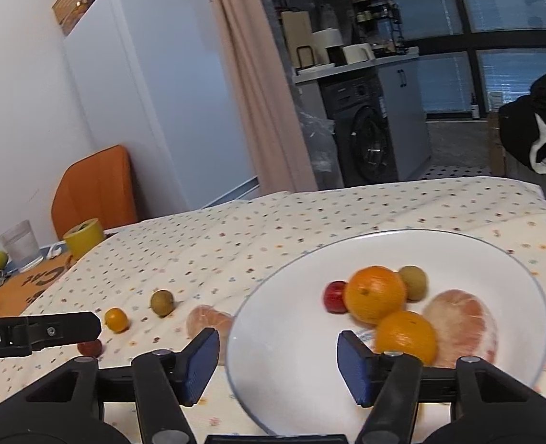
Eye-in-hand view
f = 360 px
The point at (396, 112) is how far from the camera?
2.129 m

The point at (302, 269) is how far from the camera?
0.290 m

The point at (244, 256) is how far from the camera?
0.406 m

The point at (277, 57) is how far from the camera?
1.274 m

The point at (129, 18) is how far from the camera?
0.923 m

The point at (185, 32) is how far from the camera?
1.074 m

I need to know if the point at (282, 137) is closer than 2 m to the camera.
yep

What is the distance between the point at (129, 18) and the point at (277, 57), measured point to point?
0.579 m

